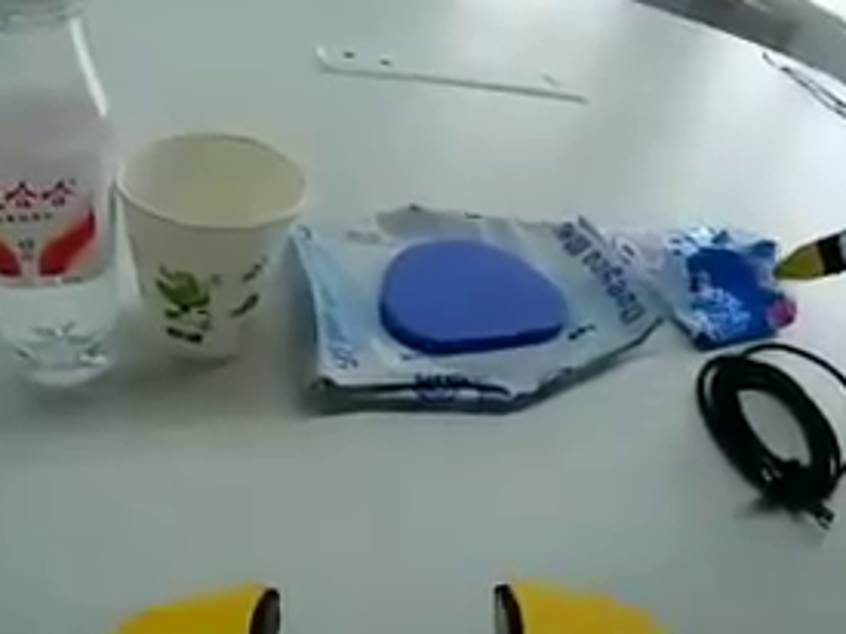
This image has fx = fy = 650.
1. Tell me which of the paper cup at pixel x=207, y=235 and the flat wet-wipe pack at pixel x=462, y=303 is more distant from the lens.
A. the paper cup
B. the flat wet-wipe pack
B
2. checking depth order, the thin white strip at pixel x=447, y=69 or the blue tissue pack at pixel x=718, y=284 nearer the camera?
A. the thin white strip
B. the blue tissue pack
B
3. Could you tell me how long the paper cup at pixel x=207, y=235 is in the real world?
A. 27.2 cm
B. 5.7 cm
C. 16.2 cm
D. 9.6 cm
D
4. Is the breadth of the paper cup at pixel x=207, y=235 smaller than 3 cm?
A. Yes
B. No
B
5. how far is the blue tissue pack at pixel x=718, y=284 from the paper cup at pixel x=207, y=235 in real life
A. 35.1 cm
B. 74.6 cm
A
